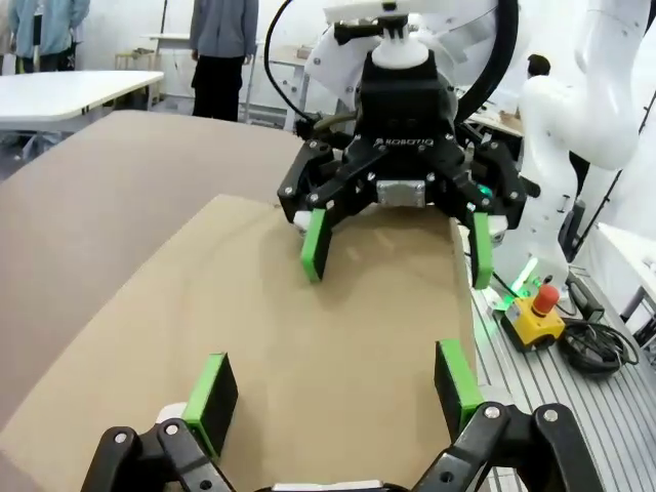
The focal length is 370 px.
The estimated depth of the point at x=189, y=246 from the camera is 8.6 inches.
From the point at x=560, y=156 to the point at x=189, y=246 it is 23.4 inches.
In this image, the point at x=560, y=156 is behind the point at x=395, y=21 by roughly 13.0 inches.
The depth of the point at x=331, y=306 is 7.3 inches.
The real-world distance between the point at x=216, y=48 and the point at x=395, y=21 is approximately 97.3 inches.
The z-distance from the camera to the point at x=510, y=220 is 7.9 inches.
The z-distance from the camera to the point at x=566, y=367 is 20.4 inches.
